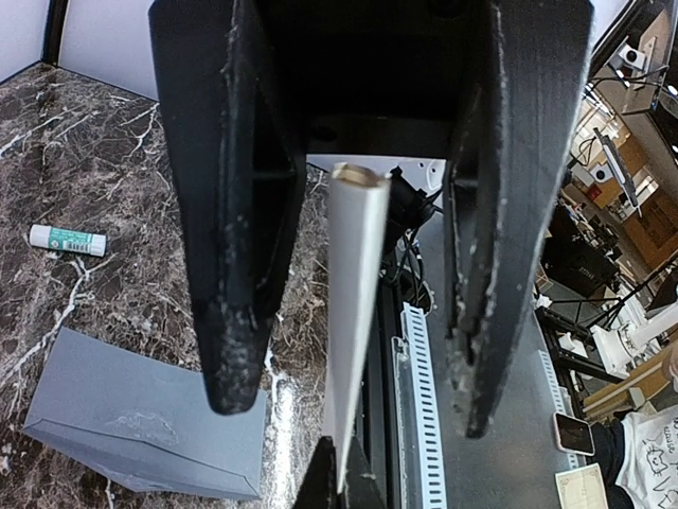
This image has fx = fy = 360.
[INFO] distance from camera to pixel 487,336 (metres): 0.049
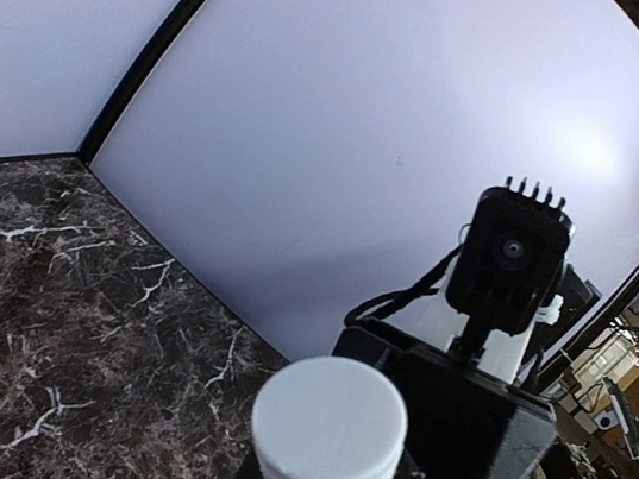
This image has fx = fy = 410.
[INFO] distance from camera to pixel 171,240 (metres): 0.788
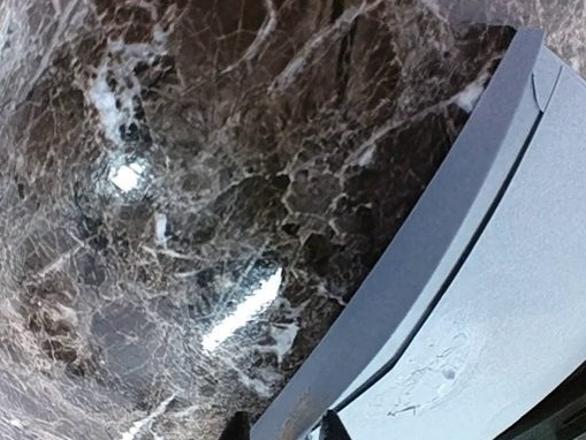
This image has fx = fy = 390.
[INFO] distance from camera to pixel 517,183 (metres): 0.093
